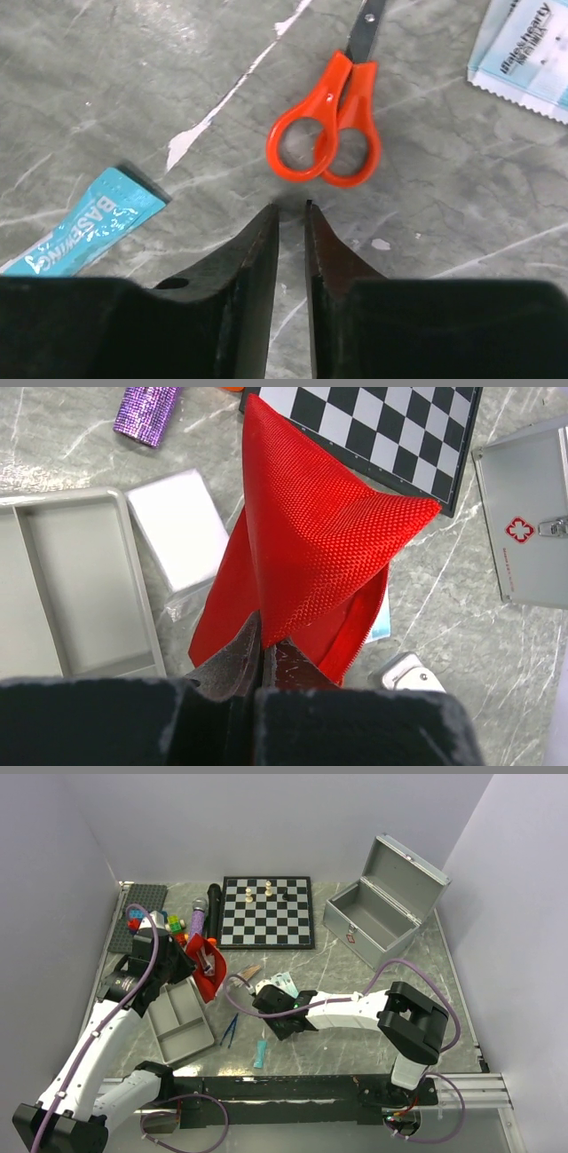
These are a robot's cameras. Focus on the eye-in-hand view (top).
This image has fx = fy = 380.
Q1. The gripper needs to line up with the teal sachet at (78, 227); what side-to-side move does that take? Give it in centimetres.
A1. 8.2 centimetres left

